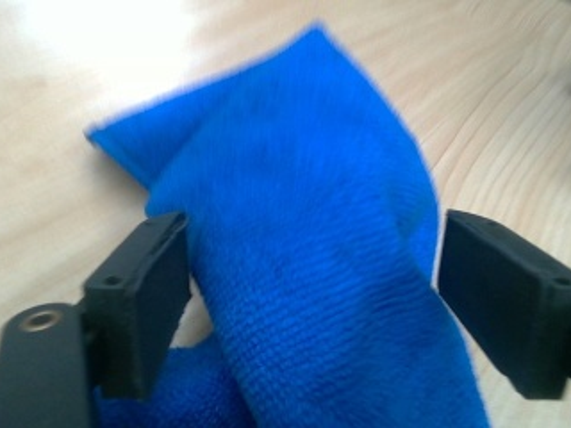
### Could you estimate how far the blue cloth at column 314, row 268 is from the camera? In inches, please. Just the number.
3.8

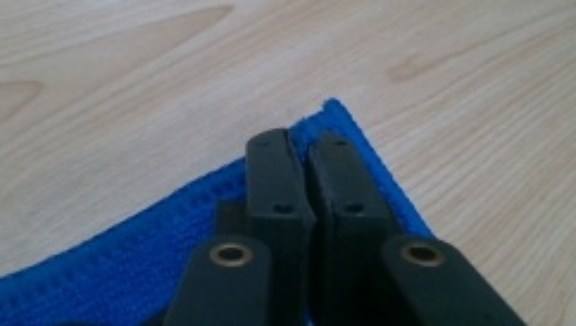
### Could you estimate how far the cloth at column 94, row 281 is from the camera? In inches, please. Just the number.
4.1

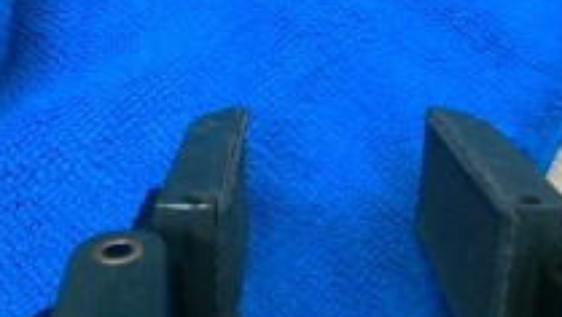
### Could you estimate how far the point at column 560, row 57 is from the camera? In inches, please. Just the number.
4.5

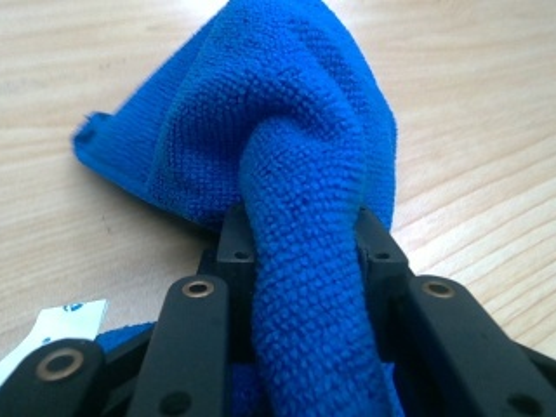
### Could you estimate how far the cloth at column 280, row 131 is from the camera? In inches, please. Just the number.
3.6

